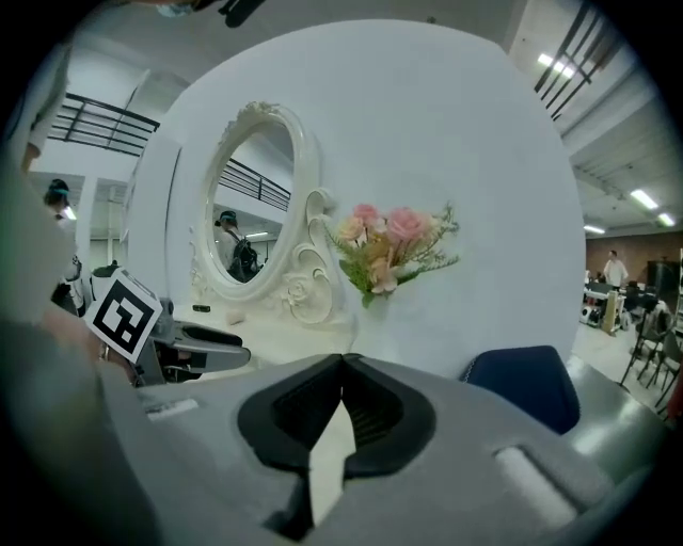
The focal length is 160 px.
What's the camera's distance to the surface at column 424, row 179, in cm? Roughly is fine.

30 cm

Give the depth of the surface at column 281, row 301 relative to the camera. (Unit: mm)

397 mm

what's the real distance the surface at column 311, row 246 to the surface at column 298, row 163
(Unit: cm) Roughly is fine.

21 cm

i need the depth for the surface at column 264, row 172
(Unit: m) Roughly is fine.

0.45 m

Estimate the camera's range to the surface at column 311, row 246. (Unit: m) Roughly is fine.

0.35 m

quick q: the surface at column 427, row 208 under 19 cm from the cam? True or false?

false

